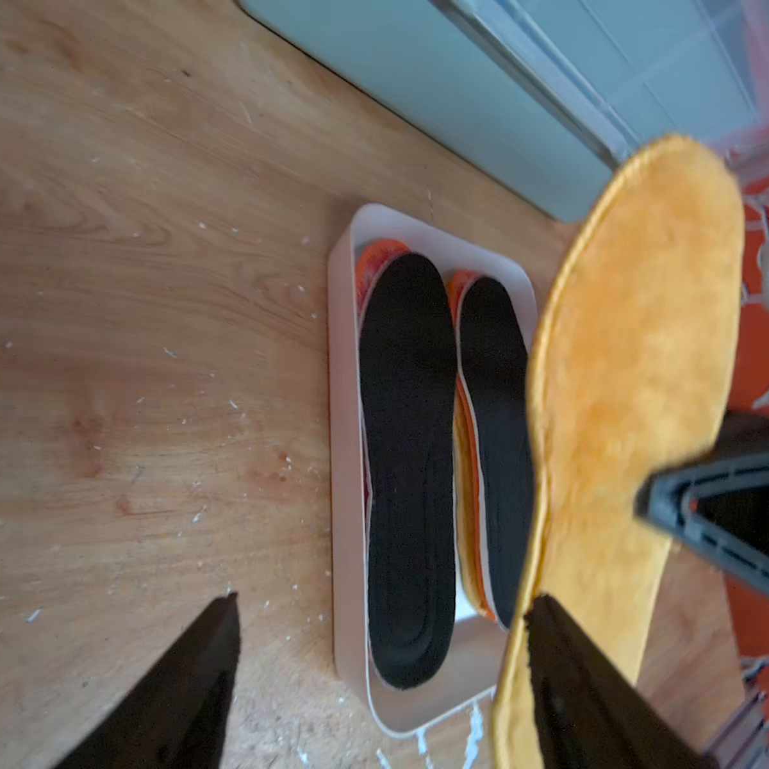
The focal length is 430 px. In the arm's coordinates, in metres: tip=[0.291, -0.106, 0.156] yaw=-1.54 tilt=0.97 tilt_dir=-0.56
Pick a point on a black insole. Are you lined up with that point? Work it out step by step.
Black insole: pixel (407, 348)
Going straight down, the gripper lands at: (189, 560)
Error right in the picture ≈ 0.106 m
Error up in the picture ≈ 0.111 m
Picture right, in the arm's axes = (cos(yaw), sin(yaw)) = (cos(-1.54), sin(-1.54)) = (0.031, -1.000)
Picture up, in the arm's axes = (-sin(yaw), cos(yaw)) = (1.000, 0.031)
Move = error right · picture right + error up · picture up = 0.106 · (0.031, -1.000) + 0.111 · (1.000, 0.031) = (0.114, -0.103) m
Goal = tip + move = (0.291, -0.106) + (0.114, -0.103) = (0.405, -0.209) m
Distance to move = √(0.114² + (-0.103)²) = 0.154 m
Lined up (within 0.02 m)? 0.154 ≥ 0.02, so no
